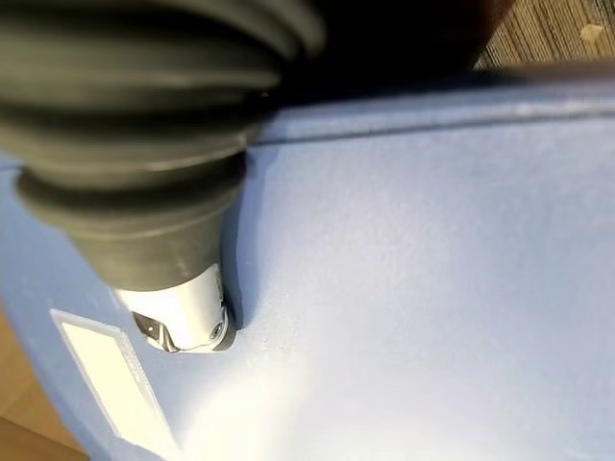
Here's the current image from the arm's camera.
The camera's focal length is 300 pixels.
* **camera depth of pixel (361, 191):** 7.8 centimeters
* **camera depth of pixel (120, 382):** 18.0 centimeters
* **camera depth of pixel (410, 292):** 8.7 centimeters
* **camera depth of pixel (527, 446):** 12.2 centimeters
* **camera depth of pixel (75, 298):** 16.4 centimeters
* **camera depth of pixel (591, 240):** 7.0 centimeters
